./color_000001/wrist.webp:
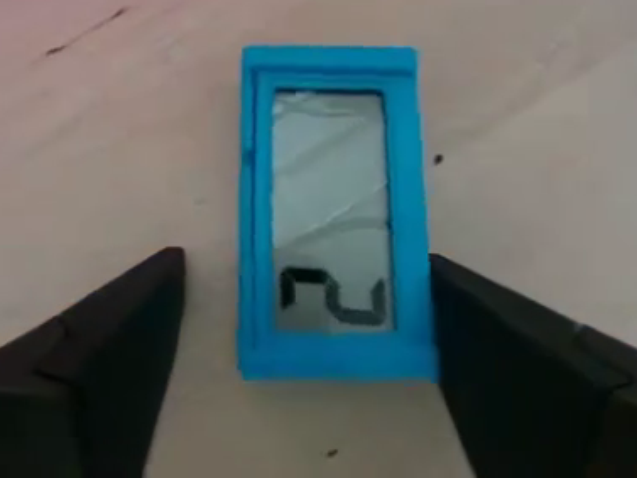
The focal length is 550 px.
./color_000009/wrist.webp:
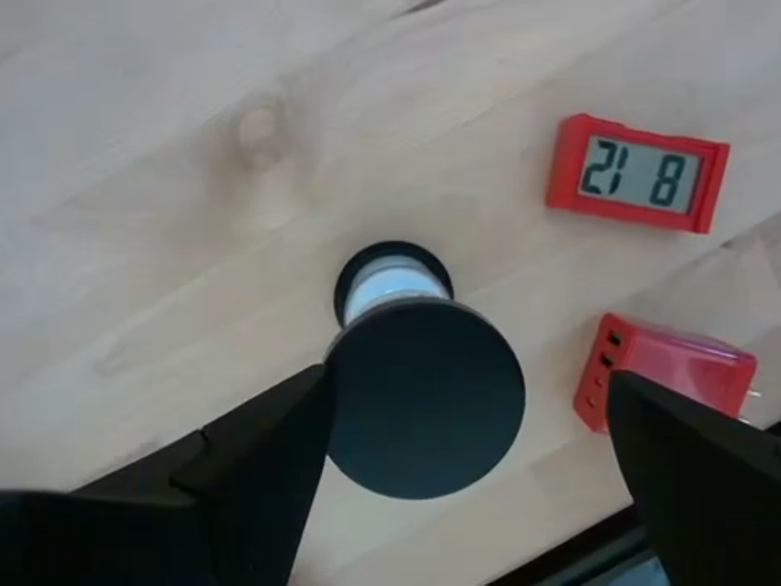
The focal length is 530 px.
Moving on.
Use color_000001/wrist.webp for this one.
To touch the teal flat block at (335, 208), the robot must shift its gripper 5mm to the right, 18mm up and 9mm back.
